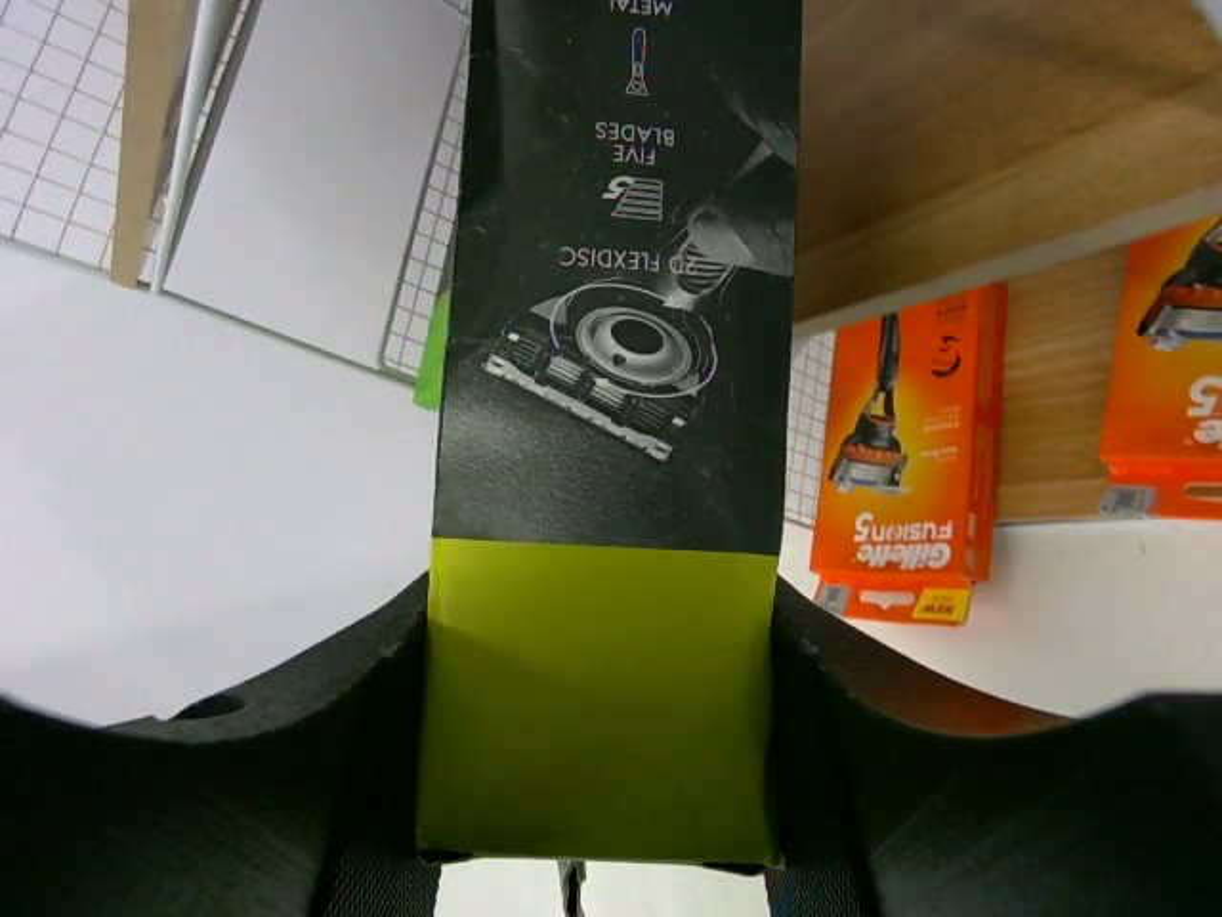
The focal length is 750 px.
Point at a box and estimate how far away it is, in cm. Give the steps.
Pixel: (905, 514)
Edges: (826, 443), (997, 459)
Apparent size = √((997 − 826)² + (459 − 443)²) = 172 px
Actual size ≈ 10.3 cm
Distance from the camera = focal length × actual size / apparent size = 750 × 10.3 / 172 = 44.9 cm
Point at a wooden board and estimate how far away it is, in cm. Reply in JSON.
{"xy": [990, 138], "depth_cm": 16.8}
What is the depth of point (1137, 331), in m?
0.34
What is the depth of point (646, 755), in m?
0.10
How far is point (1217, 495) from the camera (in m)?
0.30
